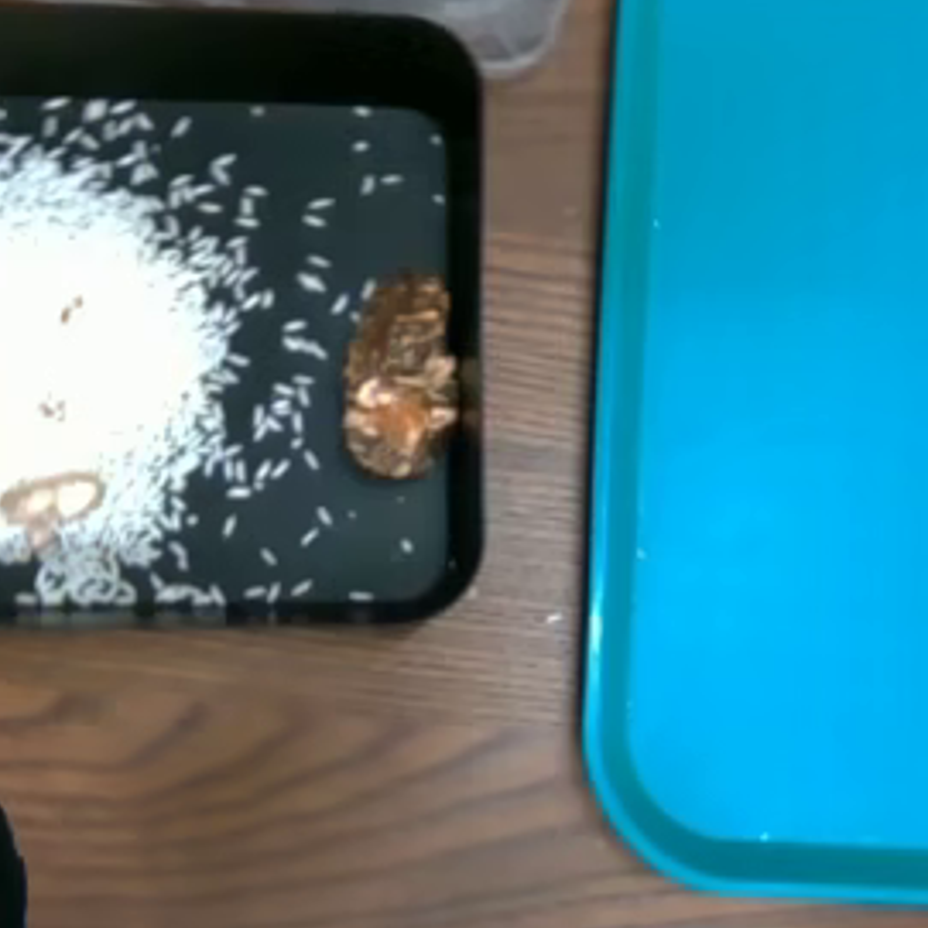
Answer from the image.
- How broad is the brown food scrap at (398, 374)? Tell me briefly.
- My estimate is 1.3 in.
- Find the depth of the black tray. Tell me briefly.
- It's about 14.3 in away.
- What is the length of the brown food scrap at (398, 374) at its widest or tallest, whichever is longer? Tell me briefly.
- around 2.4 in
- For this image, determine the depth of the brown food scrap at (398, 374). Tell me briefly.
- 13.2 in, roughly.
